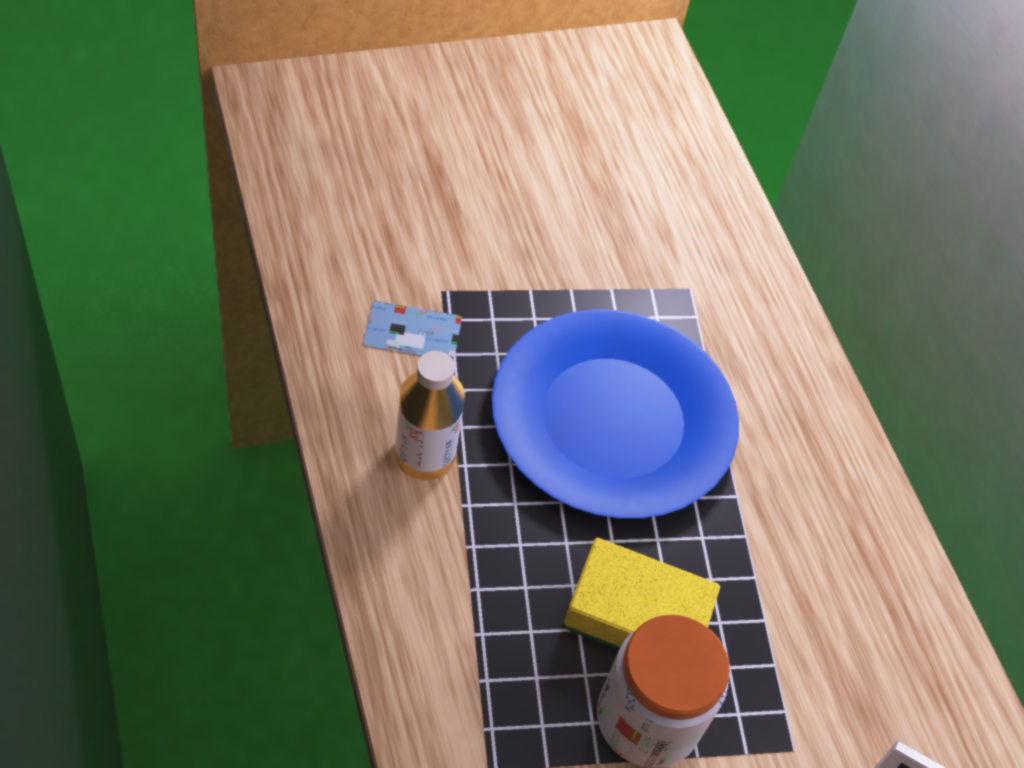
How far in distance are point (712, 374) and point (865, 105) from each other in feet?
1.96

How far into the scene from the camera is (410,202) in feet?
4.63

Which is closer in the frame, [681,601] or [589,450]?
[681,601]

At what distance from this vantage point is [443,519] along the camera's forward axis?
120.8 centimetres

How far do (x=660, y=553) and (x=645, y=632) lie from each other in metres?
0.17

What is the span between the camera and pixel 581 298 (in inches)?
53.76

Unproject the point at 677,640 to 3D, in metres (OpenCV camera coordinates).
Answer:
(0.124, 0.192, 1.045)

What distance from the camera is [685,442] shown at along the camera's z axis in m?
1.28

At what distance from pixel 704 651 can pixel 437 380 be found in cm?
29.9

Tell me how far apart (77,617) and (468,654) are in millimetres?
532

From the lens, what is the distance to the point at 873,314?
1.80 meters

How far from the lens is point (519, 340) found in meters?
1.30

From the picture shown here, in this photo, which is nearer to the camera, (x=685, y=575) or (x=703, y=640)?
(x=703, y=640)

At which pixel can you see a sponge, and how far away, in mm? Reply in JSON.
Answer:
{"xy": [633, 594], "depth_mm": 1144}

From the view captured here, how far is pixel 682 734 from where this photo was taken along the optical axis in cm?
104.0

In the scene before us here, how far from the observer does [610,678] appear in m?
1.07

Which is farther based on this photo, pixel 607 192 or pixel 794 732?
pixel 607 192

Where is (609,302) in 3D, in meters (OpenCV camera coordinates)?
(0.096, -0.080, 1.367)

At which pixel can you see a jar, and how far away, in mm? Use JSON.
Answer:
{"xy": [663, 690], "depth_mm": 1020}
